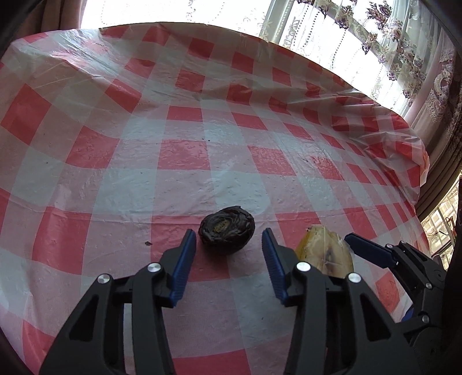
<question>Held up as a printed transparency and seen from its reverse side, which side of the plastic-wrapped half apple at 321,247 would the dark brown fruit at 225,231 be on, right or left?
Options: right | left</question>
<answer>right</answer>
<question>In the camera's image, would moving the plastic-wrapped half apple straight to the right head it toward the dark brown fruit at 225,231?
Options: no | yes</question>
<answer>no</answer>
